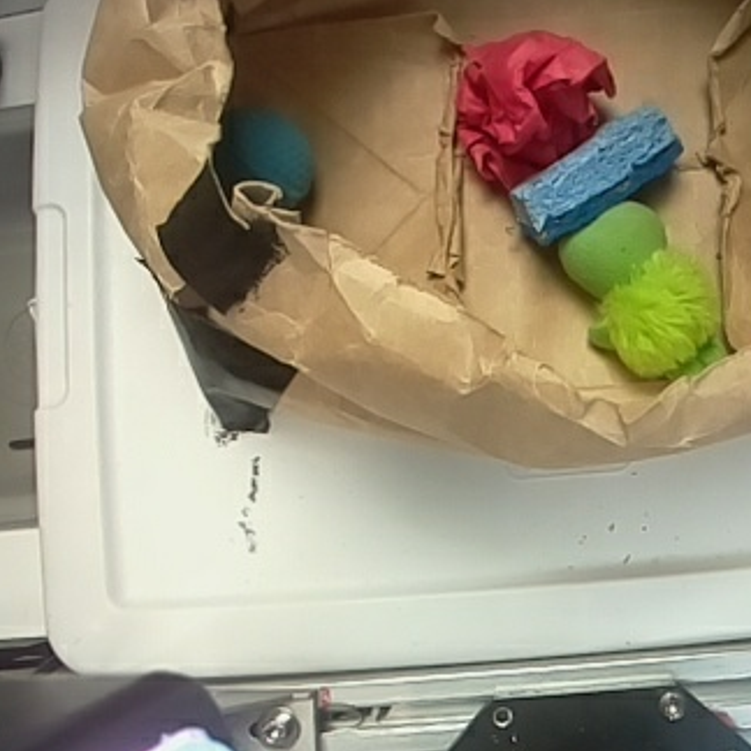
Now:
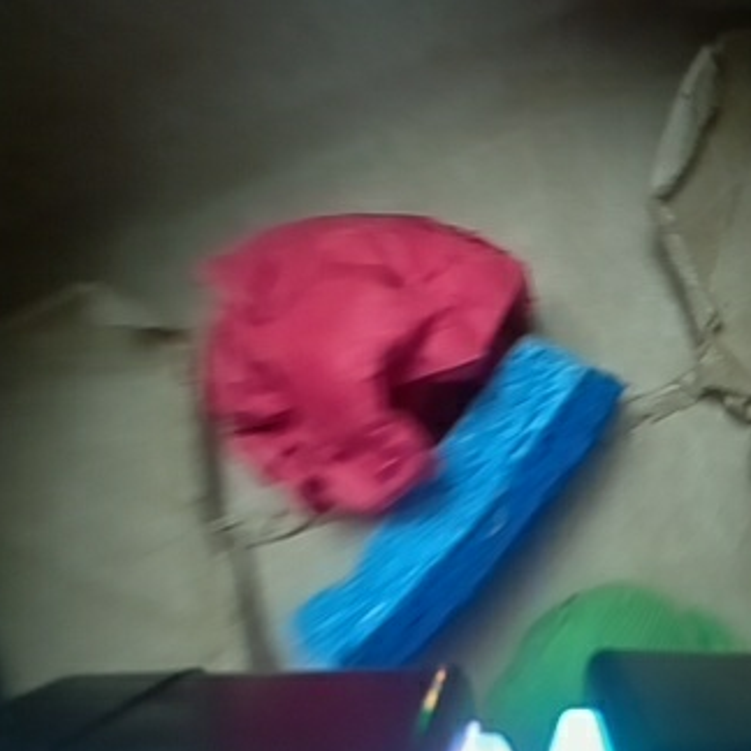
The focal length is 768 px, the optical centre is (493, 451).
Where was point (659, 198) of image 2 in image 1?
[713, 57]
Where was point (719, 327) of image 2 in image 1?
[723, 131]
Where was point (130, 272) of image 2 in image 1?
[440, 18]
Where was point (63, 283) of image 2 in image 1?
[404, 13]
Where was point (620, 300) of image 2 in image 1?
[680, 107]
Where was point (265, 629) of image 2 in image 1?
[461, 206]
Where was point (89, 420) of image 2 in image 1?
[401, 83]
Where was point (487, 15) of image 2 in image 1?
out of view
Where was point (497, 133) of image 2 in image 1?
[645, 7]
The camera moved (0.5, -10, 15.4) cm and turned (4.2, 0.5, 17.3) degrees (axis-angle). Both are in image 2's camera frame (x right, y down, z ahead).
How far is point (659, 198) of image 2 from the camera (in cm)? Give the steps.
Match in image 1: (713, 57)
Lens distortion: too large to triangulate
Estimated depth: about 14.3 cm
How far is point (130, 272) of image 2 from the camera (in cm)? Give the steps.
Match in image 1: (440, 18)
Lens distortion: too large to triangulate
Estimated depth: about 15.9 cm
